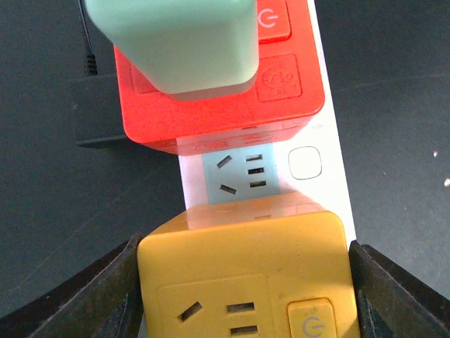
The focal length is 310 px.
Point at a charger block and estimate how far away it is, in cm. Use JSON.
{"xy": [286, 96], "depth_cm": 8.7}
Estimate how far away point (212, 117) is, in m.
0.09
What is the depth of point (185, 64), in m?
0.07
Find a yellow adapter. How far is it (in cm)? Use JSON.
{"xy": [269, 276], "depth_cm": 8.3}
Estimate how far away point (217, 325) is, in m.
0.08
